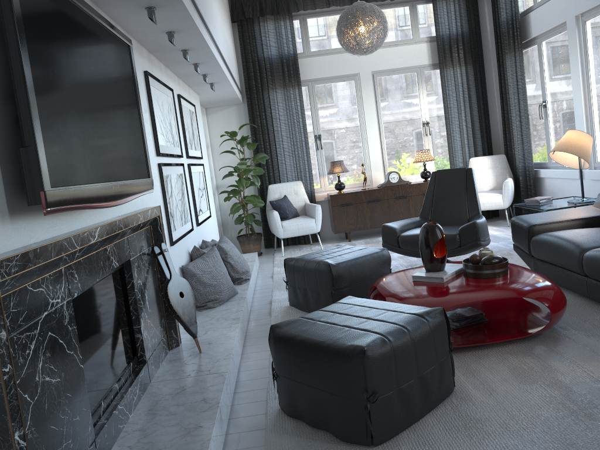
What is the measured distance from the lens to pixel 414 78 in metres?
6.74

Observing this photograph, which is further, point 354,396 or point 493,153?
point 493,153

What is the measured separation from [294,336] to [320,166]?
15.6 feet

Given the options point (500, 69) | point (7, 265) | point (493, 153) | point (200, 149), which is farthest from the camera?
point (493, 153)

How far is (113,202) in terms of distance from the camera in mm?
1909

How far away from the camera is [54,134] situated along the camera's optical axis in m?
1.48

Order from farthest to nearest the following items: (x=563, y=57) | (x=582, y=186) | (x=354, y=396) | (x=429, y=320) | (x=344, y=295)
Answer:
(x=563, y=57) → (x=582, y=186) → (x=344, y=295) → (x=429, y=320) → (x=354, y=396)

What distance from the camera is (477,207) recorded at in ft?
14.3

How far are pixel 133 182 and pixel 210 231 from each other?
2846mm

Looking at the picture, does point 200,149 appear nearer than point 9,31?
No

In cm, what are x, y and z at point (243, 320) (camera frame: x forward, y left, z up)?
(329, 36, -74)

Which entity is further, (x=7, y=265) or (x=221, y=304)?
(x=221, y=304)

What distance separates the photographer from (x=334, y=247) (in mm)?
3978

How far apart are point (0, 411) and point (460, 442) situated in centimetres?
146

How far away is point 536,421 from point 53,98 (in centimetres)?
196

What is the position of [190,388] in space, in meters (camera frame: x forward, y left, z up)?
(2.22, 0.47, -0.79)

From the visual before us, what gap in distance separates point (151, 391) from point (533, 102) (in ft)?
17.9

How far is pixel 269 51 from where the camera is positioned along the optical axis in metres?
6.51

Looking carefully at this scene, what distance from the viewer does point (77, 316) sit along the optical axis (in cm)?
177

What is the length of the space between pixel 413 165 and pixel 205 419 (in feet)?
17.7

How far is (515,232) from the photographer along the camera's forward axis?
3.85 metres

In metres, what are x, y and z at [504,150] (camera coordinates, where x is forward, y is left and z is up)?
(6.84, -2.69, 0.70)

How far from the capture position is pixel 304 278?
359cm
